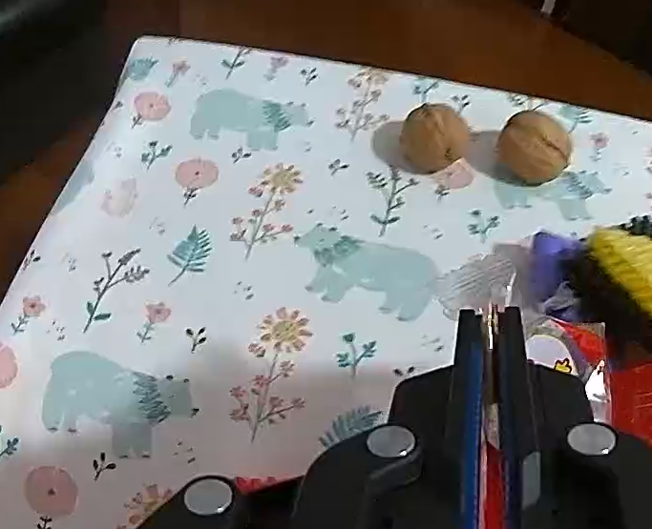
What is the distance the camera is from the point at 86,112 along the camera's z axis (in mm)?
974

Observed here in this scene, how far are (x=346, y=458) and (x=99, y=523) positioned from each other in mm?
162

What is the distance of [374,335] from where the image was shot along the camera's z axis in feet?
0.80

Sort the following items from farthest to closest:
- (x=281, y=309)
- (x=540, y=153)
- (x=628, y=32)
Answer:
(x=628, y=32) > (x=540, y=153) > (x=281, y=309)

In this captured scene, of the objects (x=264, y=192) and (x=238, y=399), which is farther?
(x=264, y=192)

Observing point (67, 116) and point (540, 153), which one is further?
point (67, 116)

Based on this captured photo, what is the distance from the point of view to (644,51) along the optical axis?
1.15 meters

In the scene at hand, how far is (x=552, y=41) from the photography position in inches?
48.96

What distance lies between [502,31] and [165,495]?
1320 millimetres

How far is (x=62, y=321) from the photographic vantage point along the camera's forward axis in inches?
9.45

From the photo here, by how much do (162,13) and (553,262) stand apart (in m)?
0.96

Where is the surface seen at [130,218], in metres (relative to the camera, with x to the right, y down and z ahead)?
(-0.096, -0.019, 0.276)

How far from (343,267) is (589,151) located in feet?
0.53

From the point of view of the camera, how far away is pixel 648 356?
0.627ft

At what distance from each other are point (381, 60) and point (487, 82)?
231 mm

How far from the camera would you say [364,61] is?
3.880 feet

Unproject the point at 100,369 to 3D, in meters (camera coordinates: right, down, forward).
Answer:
(-0.095, 0.045, 0.230)

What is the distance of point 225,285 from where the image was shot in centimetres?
25.8

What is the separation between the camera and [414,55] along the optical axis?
1197 millimetres

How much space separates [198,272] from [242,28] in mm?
1131

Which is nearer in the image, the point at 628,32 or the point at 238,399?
the point at 238,399

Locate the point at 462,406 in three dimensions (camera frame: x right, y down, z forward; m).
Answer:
(0.020, 0.023, 0.089)

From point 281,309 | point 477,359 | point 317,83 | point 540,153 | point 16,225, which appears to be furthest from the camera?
point 16,225
